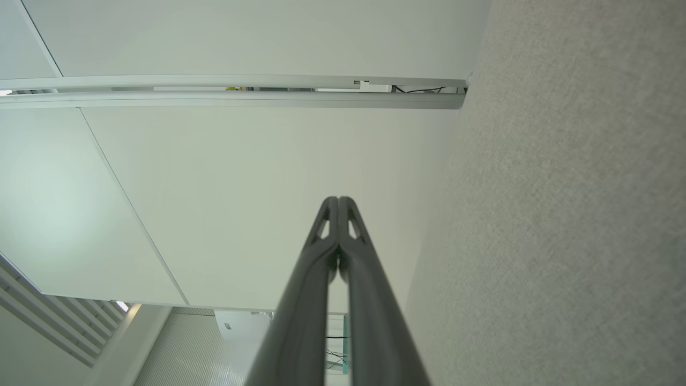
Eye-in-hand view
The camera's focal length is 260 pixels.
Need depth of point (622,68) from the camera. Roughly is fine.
5 inches
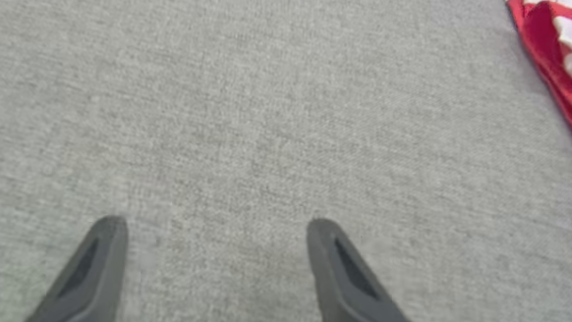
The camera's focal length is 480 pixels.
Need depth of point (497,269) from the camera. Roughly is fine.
5 inches
